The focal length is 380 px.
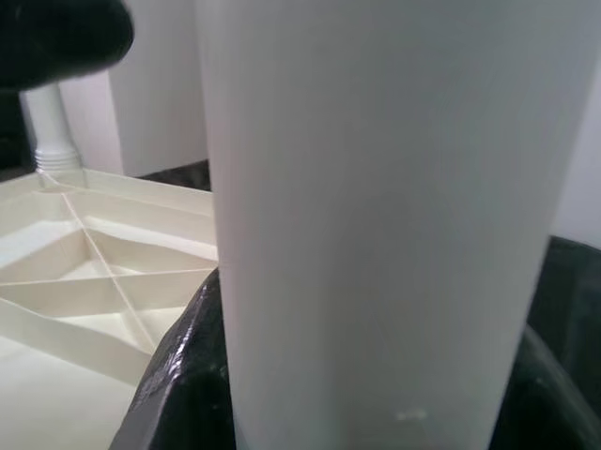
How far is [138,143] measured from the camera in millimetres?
835

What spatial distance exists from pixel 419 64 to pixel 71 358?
0.249m

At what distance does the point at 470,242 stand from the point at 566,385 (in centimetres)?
3.4

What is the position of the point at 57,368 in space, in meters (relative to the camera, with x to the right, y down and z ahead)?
(-0.139, 0.083, 0.213)

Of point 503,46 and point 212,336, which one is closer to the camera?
point 503,46

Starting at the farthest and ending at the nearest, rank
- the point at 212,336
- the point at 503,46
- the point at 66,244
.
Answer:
the point at 66,244 > the point at 212,336 > the point at 503,46

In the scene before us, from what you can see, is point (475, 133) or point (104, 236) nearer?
point (475, 133)

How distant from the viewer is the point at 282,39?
0.043 metres

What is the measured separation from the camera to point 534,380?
2.40 inches

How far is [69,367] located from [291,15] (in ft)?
0.794

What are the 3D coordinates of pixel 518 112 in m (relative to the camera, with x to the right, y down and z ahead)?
(0.025, -0.013, 0.044)

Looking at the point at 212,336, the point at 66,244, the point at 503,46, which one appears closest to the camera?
the point at 503,46

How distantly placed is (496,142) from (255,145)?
2.9 centimetres

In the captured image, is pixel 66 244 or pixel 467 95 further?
pixel 66 244

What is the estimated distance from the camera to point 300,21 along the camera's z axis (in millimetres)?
41

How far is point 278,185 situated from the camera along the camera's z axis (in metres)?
0.049

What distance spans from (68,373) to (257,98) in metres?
0.230

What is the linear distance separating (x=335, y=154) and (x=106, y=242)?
0.333 m

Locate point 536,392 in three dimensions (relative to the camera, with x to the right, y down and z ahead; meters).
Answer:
(0.038, 0.027, 0.061)

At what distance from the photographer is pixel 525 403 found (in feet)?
0.201

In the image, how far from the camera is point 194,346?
61 mm

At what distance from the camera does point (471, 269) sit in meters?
0.050

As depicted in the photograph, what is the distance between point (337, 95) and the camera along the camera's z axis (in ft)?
0.138
